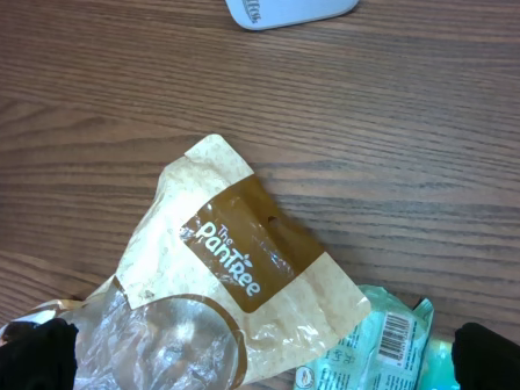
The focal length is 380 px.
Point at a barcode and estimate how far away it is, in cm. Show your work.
Position in the image: (395, 338)
Edge pixels: (390, 358), (399, 316)
Apparent size = √((399 - 390)² + (358 - 316)²) = 43 px
Actual size ≈ 2.5 cm
Depth = focal length × actual size / apparent size = 380 × 2.5 / 43 = 22.1 cm
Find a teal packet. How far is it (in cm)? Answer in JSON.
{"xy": [359, 380], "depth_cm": 22.0}
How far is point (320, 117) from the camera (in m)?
0.26
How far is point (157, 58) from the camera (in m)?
0.29
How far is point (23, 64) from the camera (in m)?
0.31
